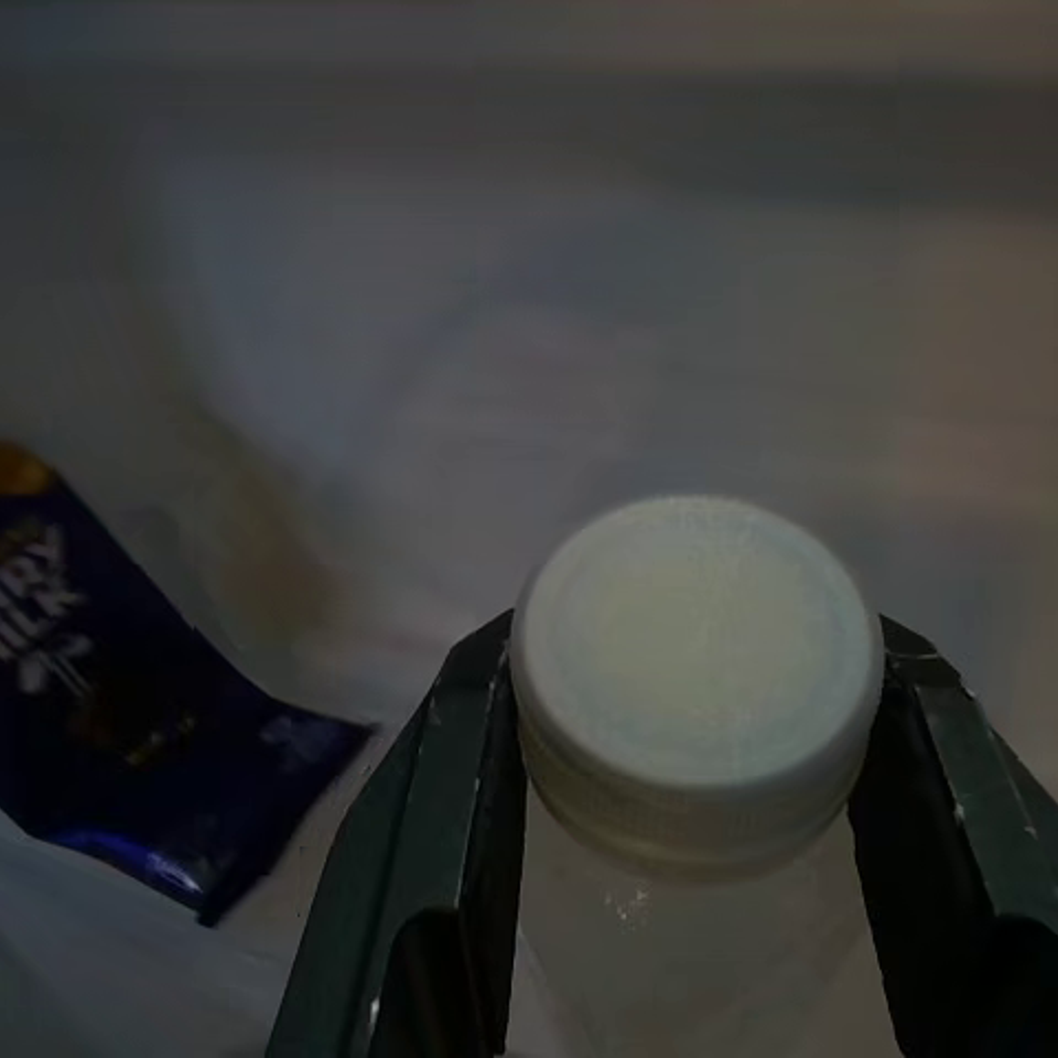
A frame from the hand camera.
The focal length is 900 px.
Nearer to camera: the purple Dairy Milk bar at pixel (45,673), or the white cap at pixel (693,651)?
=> the white cap
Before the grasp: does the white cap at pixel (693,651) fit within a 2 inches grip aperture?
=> yes
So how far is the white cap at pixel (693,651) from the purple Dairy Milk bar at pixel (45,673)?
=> 13.7 centimetres
